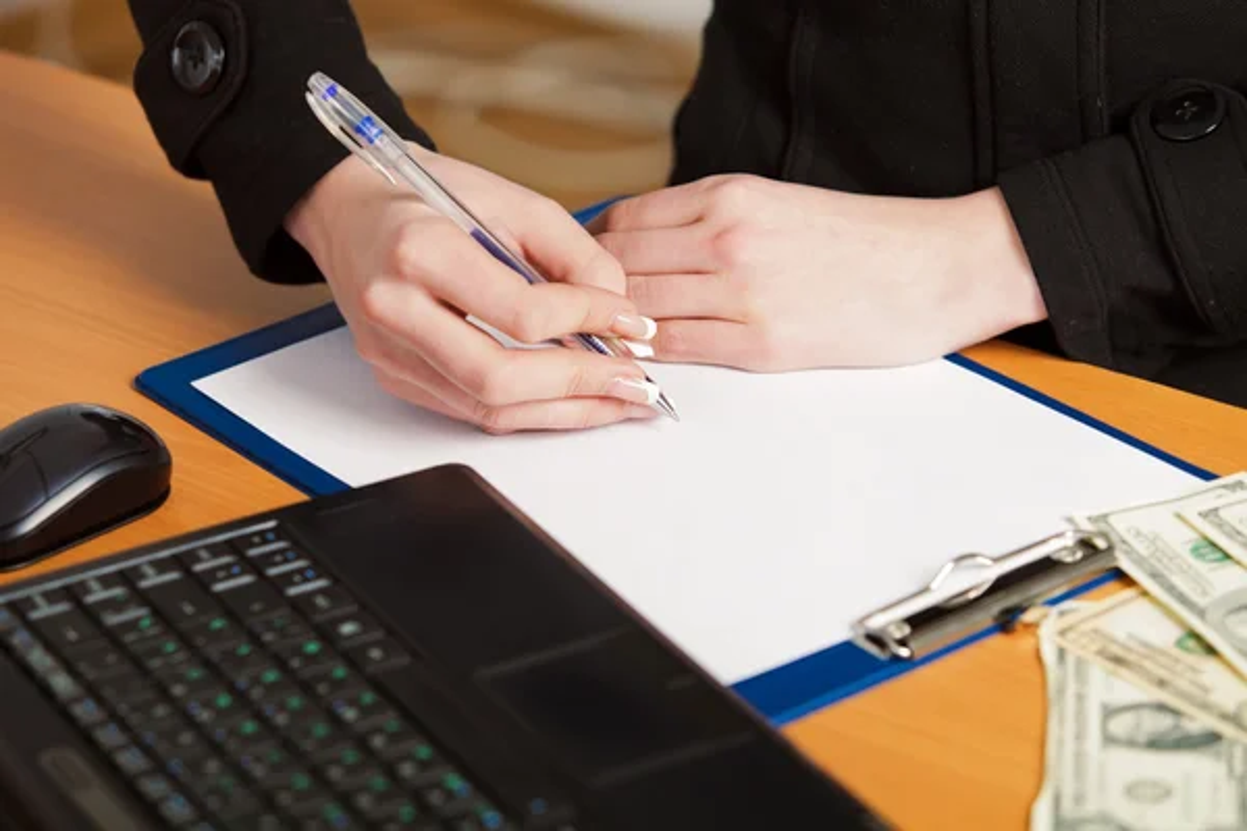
> Tell me the distance from the camera to the white paper. Give it in cm.
77.9 cm
> Tell me the distance from the camera to the metal clipboard clip @ (982,595). Give it in cm.
72.6 cm
> Tell me the distance from the camera to the clipboard @ (792,680). Give it in cm.
69.9 cm
> Tell me the distance from the camera to the blue clipboard @ (310,478). Give it in cm.
78.2 cm
> Tell me the distance from the camera to point (300,354). Give it in cm.
85.9 cm
